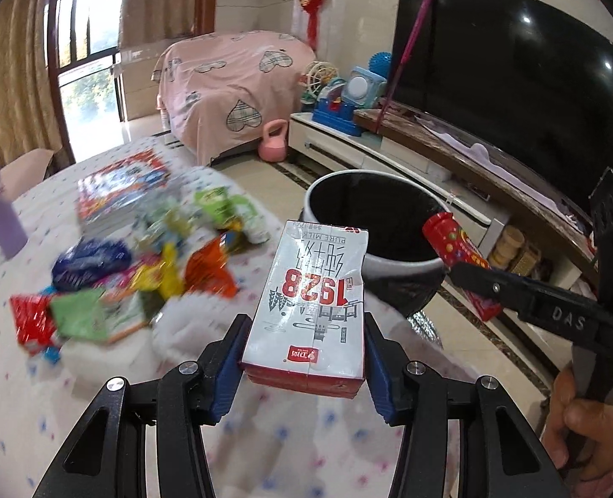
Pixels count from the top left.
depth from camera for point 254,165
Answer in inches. around 58.6 inches
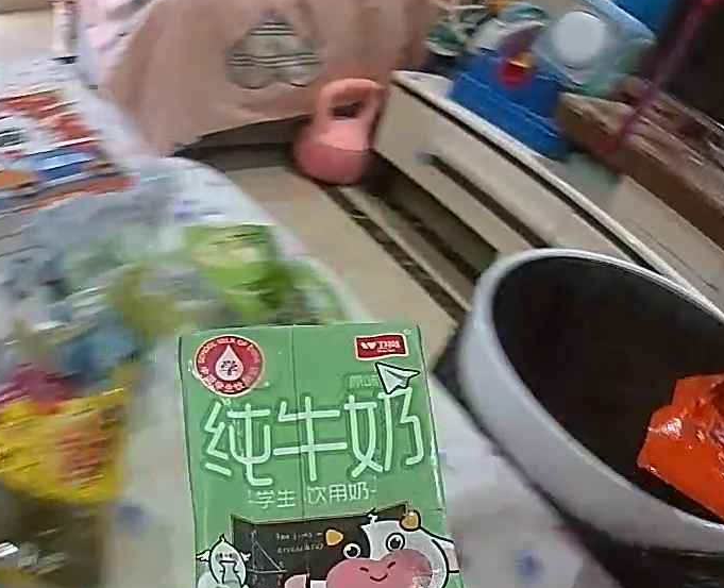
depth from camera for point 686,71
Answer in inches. around 41.7 inches
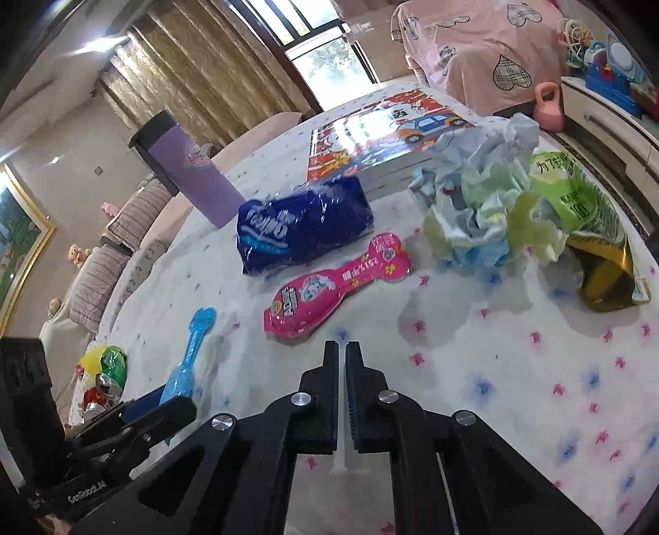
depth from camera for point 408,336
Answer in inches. around 5.0 inches
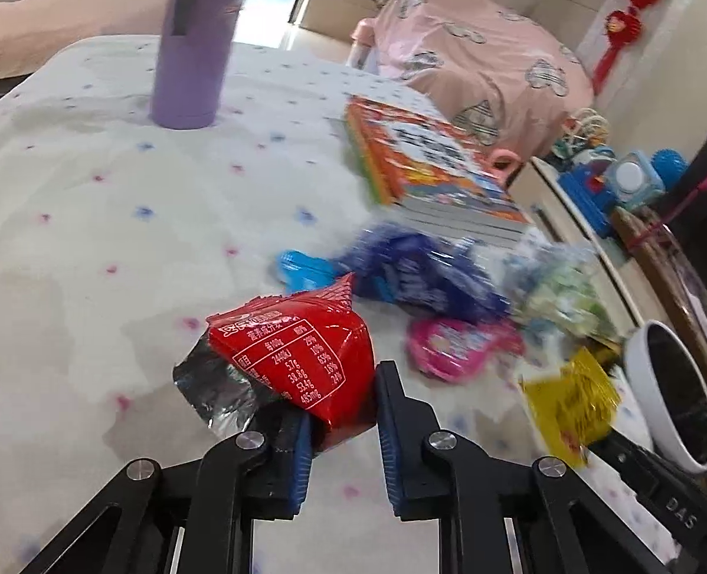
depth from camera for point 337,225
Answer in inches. around 10.0 inches
